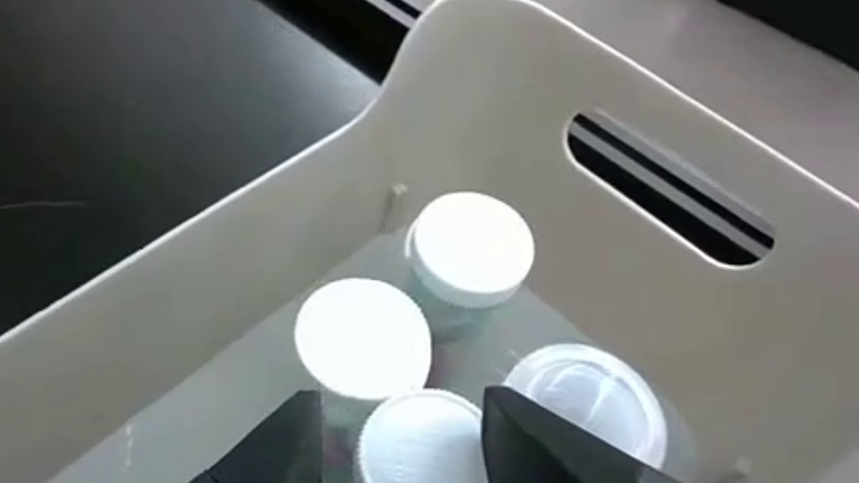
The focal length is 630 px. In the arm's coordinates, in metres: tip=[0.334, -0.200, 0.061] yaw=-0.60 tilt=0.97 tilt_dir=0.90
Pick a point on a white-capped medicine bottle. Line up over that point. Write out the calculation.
White-capped medicine bottle: at (421, 472)
Going straight down, the gripper lands at: (413, 429)
Gap right in the picture ~ 0.001 m
Gap up in the picture ~ -0.007 m
Picture right, in the arm's axes = (cos(yaw), sin(yaw)) = (cos(-0.60), sin(-0.60)) = (0.825, -0.565)
Picture up, in the arm's axes = (-sin(yaw), cos(yaw)) = (0.565, 0.825)
Move = gap right * picture right + gap up * picture up = 0.001 * (0.825, -0.565) + (-0.007) * (0.565, 0.825) = (-0.003, -0.006) m
Goal = tip + move = (0.334, -0.200) + (-0.003, -0.006) = (0.331, -0.206) m
Length of the move = sqrt((-0.003)**2 + (-0.006)**2) = 0.007 m
Lined up before moving (within 0.02 m)? 0.007 < 0.02, so yes
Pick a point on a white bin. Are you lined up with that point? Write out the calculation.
White bin: at (823, 339)
Going straight down, the gripper lands at: (413, 429)
Gap right in the picture ~ 0.095 m
Gap up in the picture ~ 0.027 m
Picture right, in the arm's axes = (cos(yaw), sin(yaw)) = (cos(-0.60), sin(-0.60)) = (0.825, -0.565)
Picture up, in the arm's axes = (-sin(yaw), cos(yaw)) = (0.565, 0.825)
Move = gap right * picture right + gap up * picture up = 0.095 * (0.825, -0.565) + 0.027 * (0.565, 0.825) = (0.094, -0.031) m
Goal = tip + move = (0.334, -0.200) + (0.094, -0.031) = (0.428, -0.231) m
Length of the move = sqrt(0.094**2 + (-0.031)**2) = 0.099 m
Lined up (within 0.02 m)? 0.099 >= 0.02, so no
